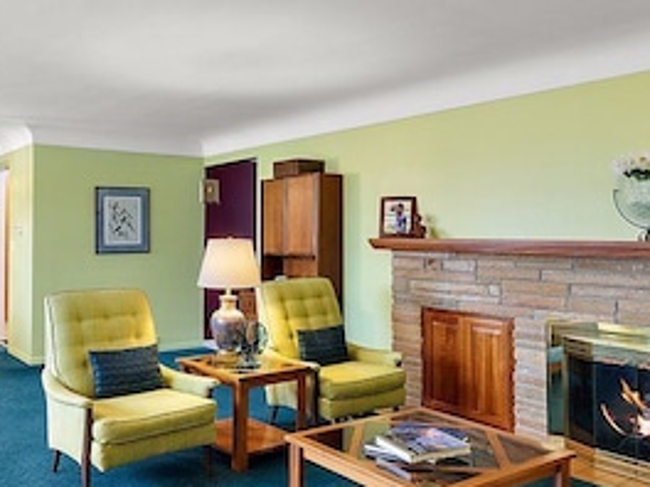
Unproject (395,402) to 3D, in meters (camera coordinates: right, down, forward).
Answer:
(0.44, 1.01, 4.46)

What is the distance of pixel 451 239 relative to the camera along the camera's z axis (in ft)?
15.7

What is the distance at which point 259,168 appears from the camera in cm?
693

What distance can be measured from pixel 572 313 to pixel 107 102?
3.70m

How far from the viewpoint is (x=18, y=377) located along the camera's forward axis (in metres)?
6.01

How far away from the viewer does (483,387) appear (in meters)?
4.59

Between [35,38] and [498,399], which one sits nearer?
[35,38]

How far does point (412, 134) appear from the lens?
525 centimetres

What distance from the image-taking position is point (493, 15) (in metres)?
3.41

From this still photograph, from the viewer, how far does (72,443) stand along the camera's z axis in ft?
11.0

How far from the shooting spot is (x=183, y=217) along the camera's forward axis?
7557 millimetres

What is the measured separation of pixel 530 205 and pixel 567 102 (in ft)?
2.14

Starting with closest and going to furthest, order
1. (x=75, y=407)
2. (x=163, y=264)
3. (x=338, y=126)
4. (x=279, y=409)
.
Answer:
1. (x=75, y=407)
2. (x=279, y=409)
3. (x=338, y=126)
4. (x=163, y=264)

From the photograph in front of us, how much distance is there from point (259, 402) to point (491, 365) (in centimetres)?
175

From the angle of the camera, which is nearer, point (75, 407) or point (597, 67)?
point (75, 407)

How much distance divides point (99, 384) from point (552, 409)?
2598mm

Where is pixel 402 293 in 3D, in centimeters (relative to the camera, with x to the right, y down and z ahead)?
(56, 37, 514)

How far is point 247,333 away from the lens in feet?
13.7

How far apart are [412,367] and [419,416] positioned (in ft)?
5.13

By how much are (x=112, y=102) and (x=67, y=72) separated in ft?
3.12

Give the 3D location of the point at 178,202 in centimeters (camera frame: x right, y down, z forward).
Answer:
(-160, -44, 754)

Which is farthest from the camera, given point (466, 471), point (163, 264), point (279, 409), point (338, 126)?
point (163, 264)
